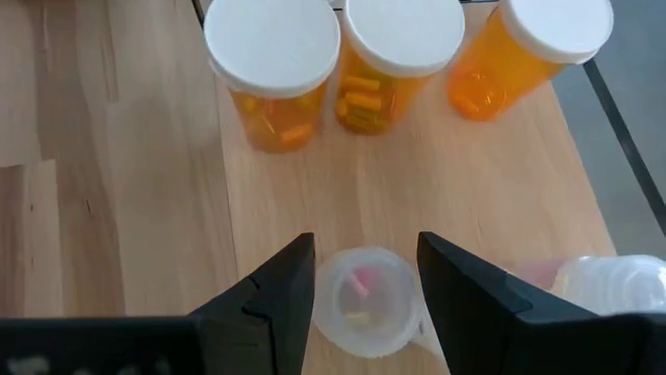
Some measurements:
- the spot at pixel [232, 21] camera distance: 11.0 cm
- the spot at pixel [105, 205] distance to camera: 28.6 cm
- nearer the camera, the spot at pixel [122, 346] or the spot at pixel [425, 195]: the spot at pixel [122, 346]
- extra depth of the spot at pixel [155, 16] over the spot at pixel [253, 181]: 17.8 cm
